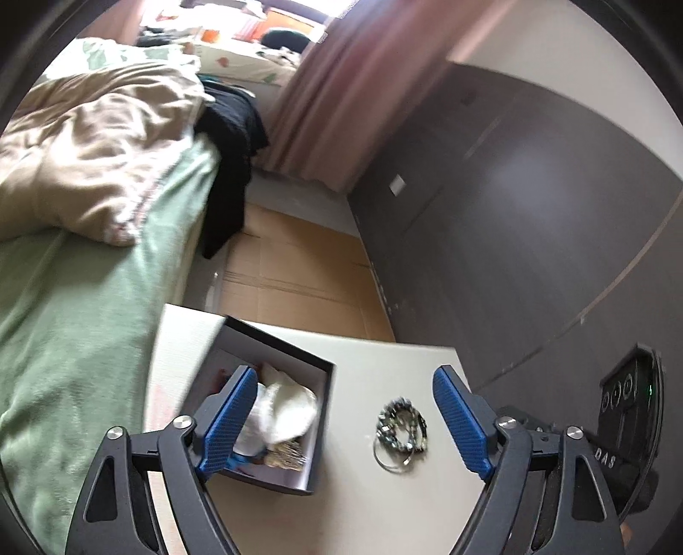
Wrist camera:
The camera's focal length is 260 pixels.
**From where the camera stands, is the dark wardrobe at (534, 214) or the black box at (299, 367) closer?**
black box

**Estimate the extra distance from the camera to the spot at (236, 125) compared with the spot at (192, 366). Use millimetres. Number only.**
315

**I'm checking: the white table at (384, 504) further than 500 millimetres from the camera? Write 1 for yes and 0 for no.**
0

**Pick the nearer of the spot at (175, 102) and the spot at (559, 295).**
spot at (175, 102)

